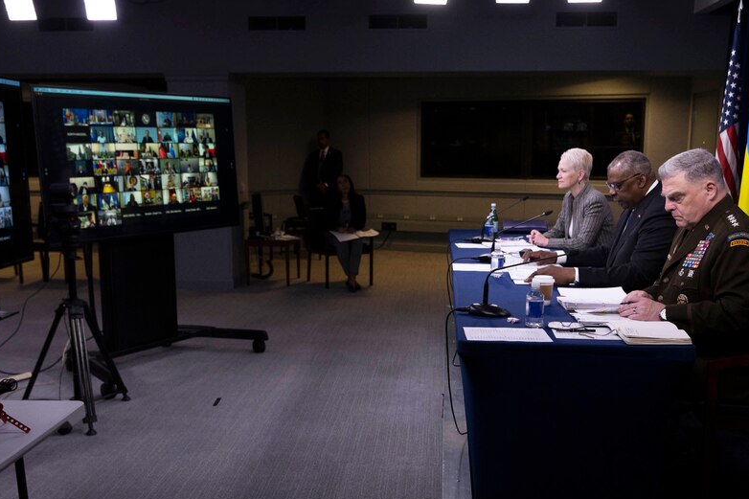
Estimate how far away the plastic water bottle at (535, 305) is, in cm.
312.9
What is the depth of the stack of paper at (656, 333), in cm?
272.7
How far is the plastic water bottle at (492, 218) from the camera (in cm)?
552.7
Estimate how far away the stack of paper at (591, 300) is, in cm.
342.2
